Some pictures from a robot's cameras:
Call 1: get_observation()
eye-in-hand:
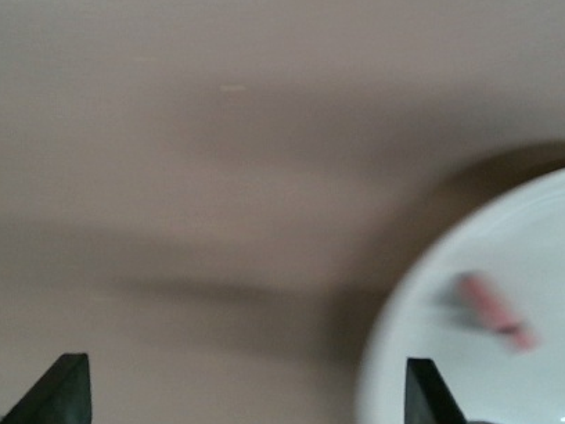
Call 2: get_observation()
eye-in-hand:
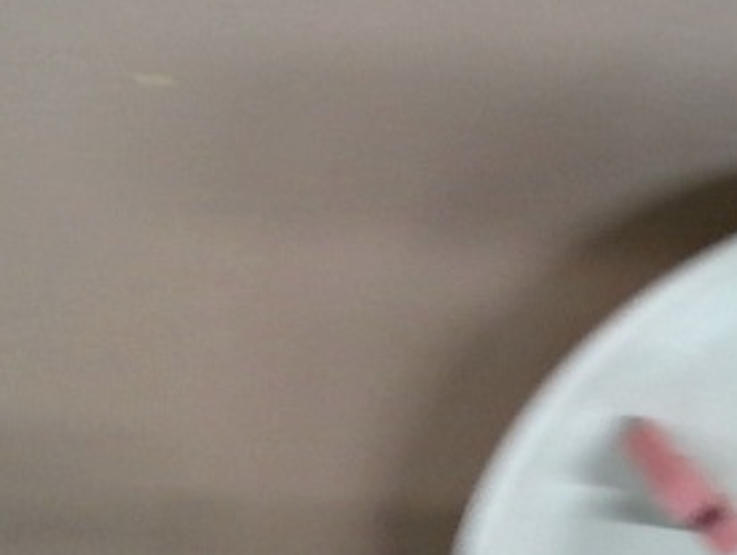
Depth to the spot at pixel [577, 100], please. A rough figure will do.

206 mm

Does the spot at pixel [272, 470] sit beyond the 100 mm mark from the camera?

yes

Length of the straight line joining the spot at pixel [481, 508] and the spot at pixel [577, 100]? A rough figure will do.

83 mm

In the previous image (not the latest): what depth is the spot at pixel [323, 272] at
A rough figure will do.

226 mm

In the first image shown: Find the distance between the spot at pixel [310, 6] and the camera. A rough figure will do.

187 mm

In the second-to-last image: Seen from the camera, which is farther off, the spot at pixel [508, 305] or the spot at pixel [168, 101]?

the spot at pixel [508, 305]

